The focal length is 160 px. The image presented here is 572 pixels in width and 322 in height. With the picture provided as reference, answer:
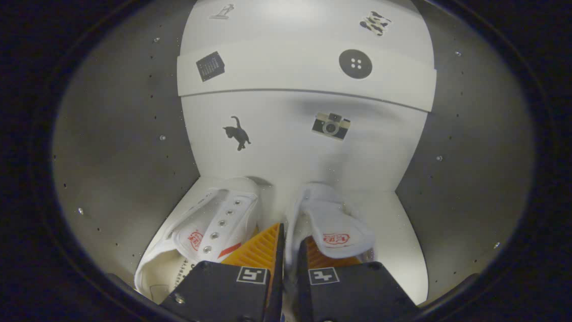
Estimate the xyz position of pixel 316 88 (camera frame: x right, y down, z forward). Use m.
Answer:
(0.033, -0.091, 0.161)

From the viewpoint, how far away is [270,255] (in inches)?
3.79

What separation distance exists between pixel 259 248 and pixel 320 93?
0.182 m

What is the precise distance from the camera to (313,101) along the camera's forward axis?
17.2 cm

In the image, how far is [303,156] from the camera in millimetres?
219

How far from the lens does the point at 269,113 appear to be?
18.8 centimetres

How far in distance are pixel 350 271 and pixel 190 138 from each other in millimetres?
271

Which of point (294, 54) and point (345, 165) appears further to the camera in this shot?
point (345, 165)

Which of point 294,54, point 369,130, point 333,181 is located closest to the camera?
point 294,54

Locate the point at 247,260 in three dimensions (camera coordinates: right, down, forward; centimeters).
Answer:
(-2.6, 7.6, 8.6)

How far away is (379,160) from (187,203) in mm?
294

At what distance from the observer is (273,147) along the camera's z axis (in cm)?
21.6

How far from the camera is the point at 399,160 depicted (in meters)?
0.200

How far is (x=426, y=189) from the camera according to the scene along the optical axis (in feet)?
0.506

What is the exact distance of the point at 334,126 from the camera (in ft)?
0.615

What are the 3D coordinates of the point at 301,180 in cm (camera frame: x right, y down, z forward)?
(2.4, 3.5, 24.5)

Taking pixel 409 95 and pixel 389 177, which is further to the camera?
pixel 389 177

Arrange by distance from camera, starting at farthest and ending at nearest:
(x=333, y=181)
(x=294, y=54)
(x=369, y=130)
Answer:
(x=333, y=181) → (x=369, y=130) → (x=294, y=54)

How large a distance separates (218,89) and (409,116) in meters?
0.249

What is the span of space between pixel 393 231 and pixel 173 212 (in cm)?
31.9

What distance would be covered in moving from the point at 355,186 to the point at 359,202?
3.0 centimetres

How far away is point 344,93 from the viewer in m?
0.160

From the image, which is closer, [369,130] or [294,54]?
[294,54]
